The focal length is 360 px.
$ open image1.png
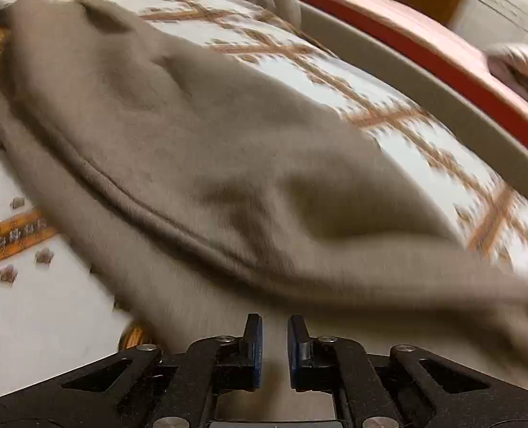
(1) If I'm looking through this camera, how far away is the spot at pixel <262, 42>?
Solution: 0.493 m
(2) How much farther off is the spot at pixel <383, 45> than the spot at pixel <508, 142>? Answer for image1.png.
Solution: 0.188 m
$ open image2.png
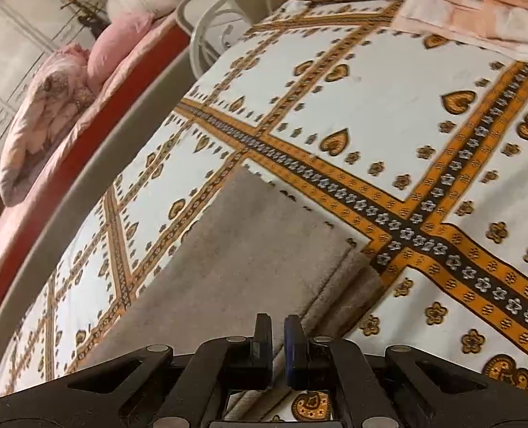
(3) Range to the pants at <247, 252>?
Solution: 0.244 m
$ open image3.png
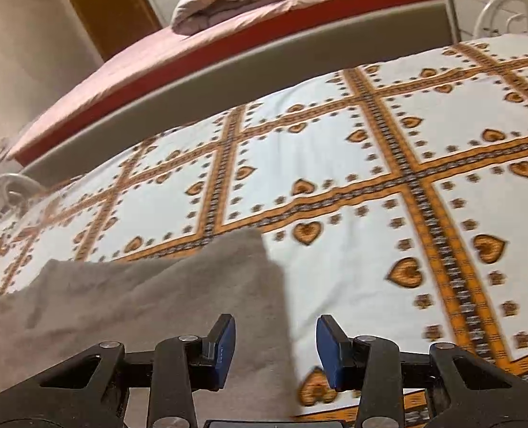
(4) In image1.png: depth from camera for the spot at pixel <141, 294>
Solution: 0.146 m
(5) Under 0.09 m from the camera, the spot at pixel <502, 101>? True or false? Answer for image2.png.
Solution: false
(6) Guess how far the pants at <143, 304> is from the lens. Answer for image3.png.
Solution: 0.278 m
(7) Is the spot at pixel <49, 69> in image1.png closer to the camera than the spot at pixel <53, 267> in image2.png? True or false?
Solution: true
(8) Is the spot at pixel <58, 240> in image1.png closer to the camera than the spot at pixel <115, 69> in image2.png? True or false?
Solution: true
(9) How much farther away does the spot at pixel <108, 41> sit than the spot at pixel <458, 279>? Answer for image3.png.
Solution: 3.542 m
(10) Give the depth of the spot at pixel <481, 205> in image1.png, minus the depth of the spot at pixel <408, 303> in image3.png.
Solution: 0.137 m
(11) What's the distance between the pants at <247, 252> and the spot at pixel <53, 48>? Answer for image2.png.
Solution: 3.831 m
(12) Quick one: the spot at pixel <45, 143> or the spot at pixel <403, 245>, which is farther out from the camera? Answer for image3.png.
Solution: the spot at pixel <45, 143>
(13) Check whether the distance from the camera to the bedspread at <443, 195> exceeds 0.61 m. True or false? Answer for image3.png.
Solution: false
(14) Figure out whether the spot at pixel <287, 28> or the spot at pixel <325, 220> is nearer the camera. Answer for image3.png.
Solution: the spot at pixel <325, 220>
